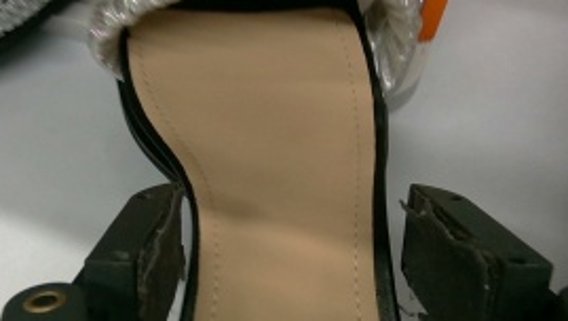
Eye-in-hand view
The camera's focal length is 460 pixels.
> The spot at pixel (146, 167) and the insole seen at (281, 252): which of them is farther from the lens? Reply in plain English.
the spot at pixel (146, 167)
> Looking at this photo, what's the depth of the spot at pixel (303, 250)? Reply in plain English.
The spot at pixel (303, 250) sits about 10.8 centimeters away.
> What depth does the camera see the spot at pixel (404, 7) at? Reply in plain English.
Depth: 12.6 centimeters.
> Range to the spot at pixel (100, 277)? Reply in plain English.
That's 6.6 centimeters.
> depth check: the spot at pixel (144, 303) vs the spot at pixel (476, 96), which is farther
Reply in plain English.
It's the spot at pixel (476, 96).
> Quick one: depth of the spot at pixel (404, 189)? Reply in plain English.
Maybe 15.9 centimeters.
